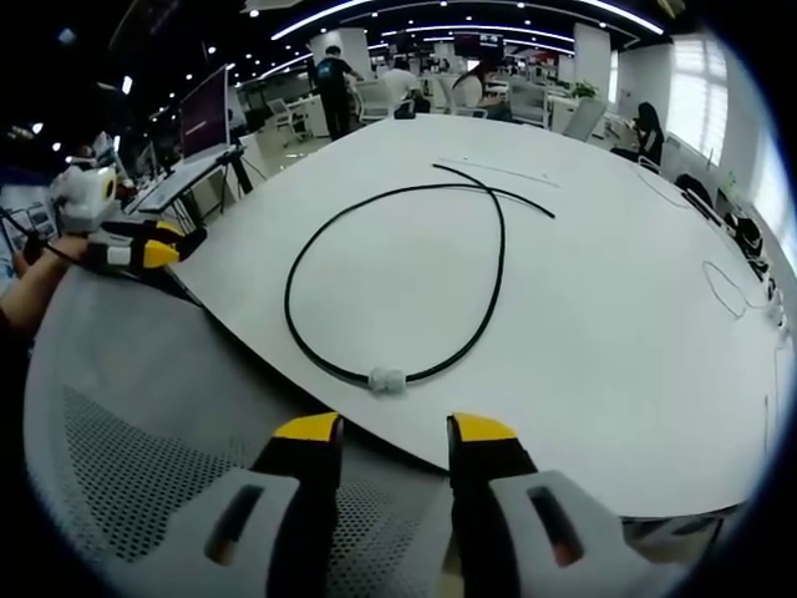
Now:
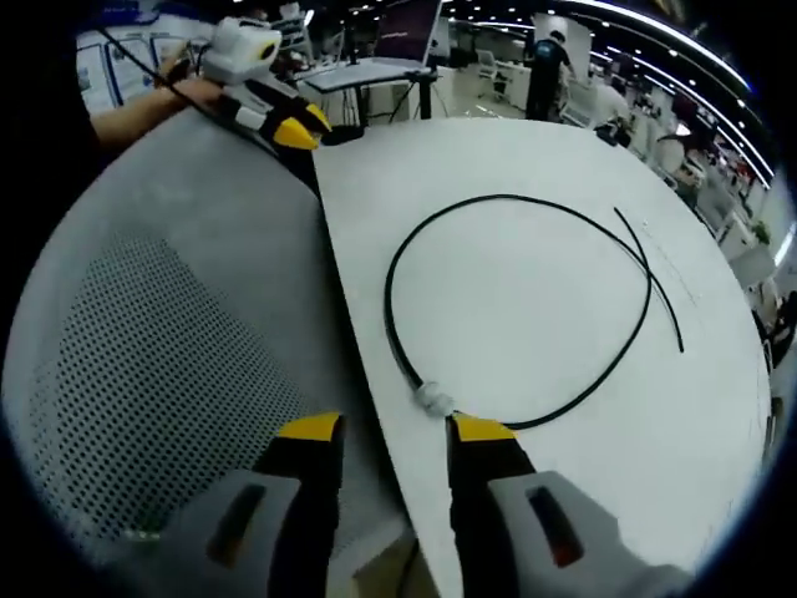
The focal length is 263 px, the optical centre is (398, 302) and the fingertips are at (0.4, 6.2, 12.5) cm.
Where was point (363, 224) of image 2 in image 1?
[245, 301]
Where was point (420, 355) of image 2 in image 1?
[349, 359]
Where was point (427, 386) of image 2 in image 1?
[373, 375]
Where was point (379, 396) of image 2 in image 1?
[343, 409]
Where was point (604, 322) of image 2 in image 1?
[472, 247]
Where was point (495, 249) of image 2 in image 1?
[358, 253]
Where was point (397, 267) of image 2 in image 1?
[291, 310]
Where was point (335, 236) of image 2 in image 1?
[228, 322]
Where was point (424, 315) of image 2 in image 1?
[333, 332]
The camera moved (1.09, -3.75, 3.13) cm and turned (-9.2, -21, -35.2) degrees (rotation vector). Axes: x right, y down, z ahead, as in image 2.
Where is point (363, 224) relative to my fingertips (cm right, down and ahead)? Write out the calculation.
Match in image 1: (245, 301)
Lens distortion: too large to triangulate
Depth ≈ 32.6 cm
Right of the camera ≈ -4.5 cm
Down from the camera ≈ -9.9 cm
Offset = (right, down, depth) - fingertips = (-4.5, -9.9, 32.6) - (0.4, 6.2, 12.5) = (-4.9, -16.1, 20.1) cm
Between the fingers? no
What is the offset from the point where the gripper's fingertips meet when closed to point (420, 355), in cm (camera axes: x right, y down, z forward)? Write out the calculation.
Match in image 1: (349, 359)
Lens distortion: small
With the camera's turn undone = (349, 359) rotated by (9.2, 21, 35.2) degrees = (430, 309)
Disparity in y = 309 - 355 = -46 px
Pixels from centre = 309 - 302 = 7 px
Depth = (focal length · move down - pixels from centre · move ahead) / disparity = (263 · (-3.75) - 7 · 3.13) / (-46) = (-986.25 - 21.91) / (-46) = -1008.16 / (-46) = 21.9 cm
Right of the camera ≈ 1.9 cm
Down from the camera ≈ 4.6 cm
Offset = (right, down, depth) - fingertips = (1.9, 4.6, 21.9) - (0.4, 6.2, 12.5) = (1.5, -1.6, 9.4) cm
Between the fingers? no
